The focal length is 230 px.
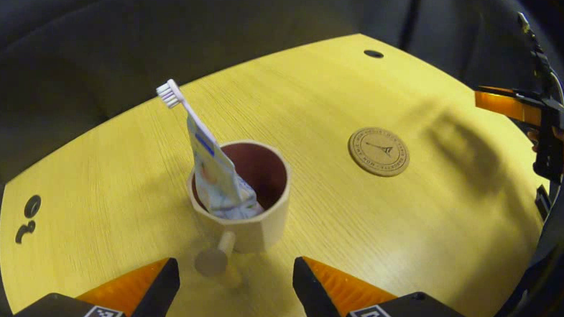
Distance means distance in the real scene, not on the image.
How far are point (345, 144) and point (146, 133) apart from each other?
30.1 cm

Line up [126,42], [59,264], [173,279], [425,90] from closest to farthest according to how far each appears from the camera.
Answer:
[173,279]
[59,264]
[126,42]
[425,90]

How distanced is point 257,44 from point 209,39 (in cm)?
11.8

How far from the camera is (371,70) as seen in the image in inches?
18.26

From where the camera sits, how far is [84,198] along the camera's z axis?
0.745ft

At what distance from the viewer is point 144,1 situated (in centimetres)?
19.9

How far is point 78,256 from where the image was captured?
0.561ft

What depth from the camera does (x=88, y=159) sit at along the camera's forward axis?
273 millimetres

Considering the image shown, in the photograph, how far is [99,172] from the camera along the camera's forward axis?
10.23 inches

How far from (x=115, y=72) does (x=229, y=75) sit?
22.1 cm

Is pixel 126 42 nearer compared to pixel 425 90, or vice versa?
pixel 126 42

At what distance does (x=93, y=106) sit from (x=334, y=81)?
441 mm

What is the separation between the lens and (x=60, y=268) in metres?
0.152

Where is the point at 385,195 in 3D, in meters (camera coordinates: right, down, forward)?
(0.129, 0.049, 0.260)

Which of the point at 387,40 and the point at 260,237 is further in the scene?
the point at 387,40

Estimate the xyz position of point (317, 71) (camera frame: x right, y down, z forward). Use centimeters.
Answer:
(8.1, -20.0, 44.0)

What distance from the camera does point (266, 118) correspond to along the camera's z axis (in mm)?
338

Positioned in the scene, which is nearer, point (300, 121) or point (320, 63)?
point (300, 121)

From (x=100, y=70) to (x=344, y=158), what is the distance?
38.2 cm

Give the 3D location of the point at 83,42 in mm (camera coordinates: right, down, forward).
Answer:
(-254, -187, 183)

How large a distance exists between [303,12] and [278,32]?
0.282ft

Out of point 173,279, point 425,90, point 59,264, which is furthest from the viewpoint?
point 425,90

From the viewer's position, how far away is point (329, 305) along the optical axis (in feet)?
0.282
